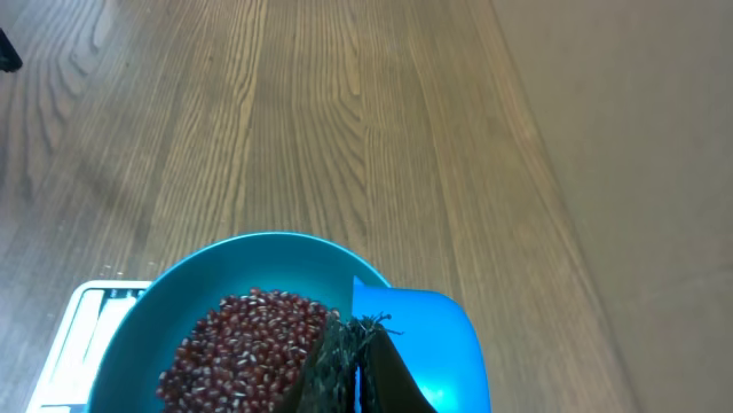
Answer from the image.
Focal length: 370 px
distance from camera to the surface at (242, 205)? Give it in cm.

34.2

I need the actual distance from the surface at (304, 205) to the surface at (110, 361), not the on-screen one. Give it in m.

0.205

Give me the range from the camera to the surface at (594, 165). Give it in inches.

16.5

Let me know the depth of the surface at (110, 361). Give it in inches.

7.1

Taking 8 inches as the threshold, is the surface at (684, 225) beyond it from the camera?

yes

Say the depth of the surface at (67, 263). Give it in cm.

28.2

